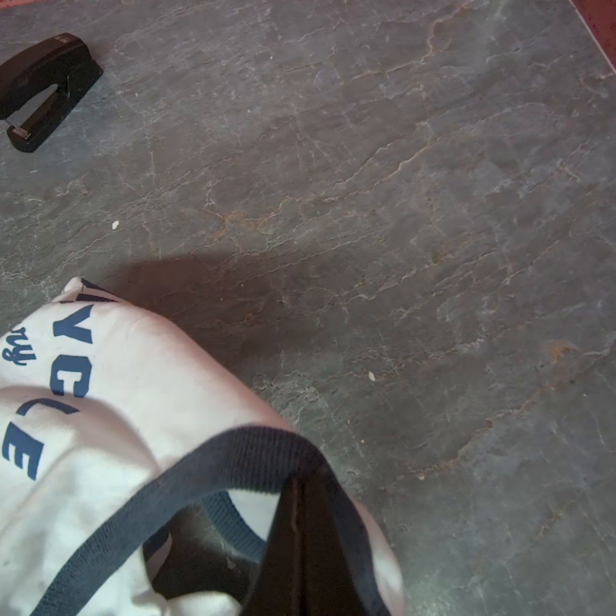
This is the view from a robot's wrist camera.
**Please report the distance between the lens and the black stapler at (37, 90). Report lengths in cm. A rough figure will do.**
29

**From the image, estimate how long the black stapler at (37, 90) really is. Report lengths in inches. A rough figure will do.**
4

